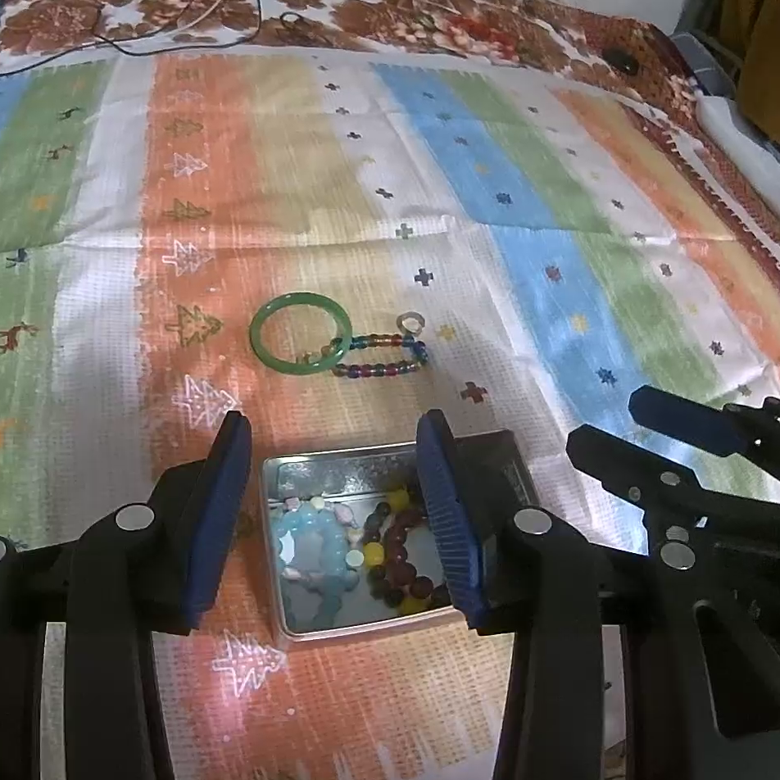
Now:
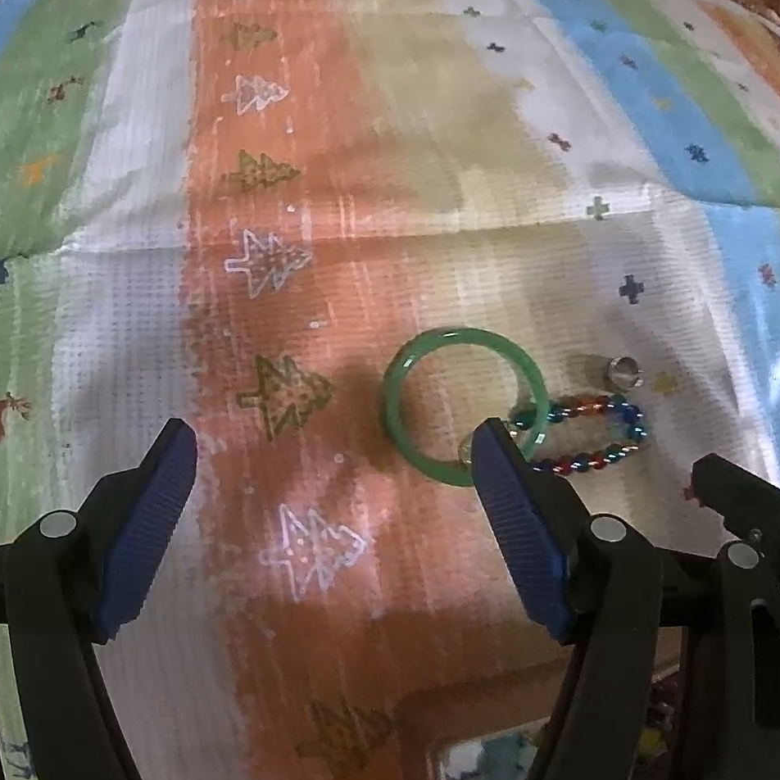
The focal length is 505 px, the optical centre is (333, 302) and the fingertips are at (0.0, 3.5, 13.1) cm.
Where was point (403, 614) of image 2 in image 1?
[258, 445]
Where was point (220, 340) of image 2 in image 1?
[157, 297]
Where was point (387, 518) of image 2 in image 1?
[250, 391]
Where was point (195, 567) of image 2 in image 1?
[134, 408]
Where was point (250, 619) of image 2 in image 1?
[164, 433]
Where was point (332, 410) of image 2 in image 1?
[220, 334]
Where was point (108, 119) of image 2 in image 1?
[90, 174]
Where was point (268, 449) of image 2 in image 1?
[181, 351]
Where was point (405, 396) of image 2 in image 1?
[265, 330]
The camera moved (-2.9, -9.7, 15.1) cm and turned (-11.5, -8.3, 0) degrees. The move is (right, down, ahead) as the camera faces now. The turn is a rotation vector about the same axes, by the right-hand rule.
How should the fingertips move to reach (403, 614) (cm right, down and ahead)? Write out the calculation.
In image 1: (258, 445)
Lens distortion: too large to triangulate
Estimated depth ≈ 17.1 cm
Right of the camera ≈ 2.8 cm
Down from the camera ≈ 12.4 cm
Offset = (right, down, depth) - fingertips = (2.8, 12.4, 17.1) - (0.0, 3.5, 13.1) = (2.8, 8.9, 4.0) cm
Between the fingers? no
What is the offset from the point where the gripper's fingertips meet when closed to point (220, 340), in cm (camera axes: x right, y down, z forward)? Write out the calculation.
In image 1: (157, 297)
Lens distortion: small
Corrected for the turn = (157, 297) rotated by (11.5, 8.3, 0) degrees = (233, 196)
Shift in y = 196 - 340 = -144 px
Pixels from centre = 196 - 302 = -106 px
Depth = (focal length × move down - pixels from centre × move ahead) / shift = (505 × (-9.7) - (-106) × 15.1) / (-144) = (-4898.5 - (-1600.6)) / (-144) = -3297.9 / (-144) = 22.9 cm
Right of the camera = (x - centre x) × depth / focal length = (220 - 333) × 22.9 / 505 = -5.1 cm
Down from the camera = (y - centre y) × depth / focal length = (340 - 302) × 22.9 / 505 = 1.7 cm
Offset = (right, down, depth) - fingertips = (-5.1, 1.7, 22.9) - (0.0, 3.5, 13.1) = (-5.1, -1.8, 9.8) cm
Between the fingers? no
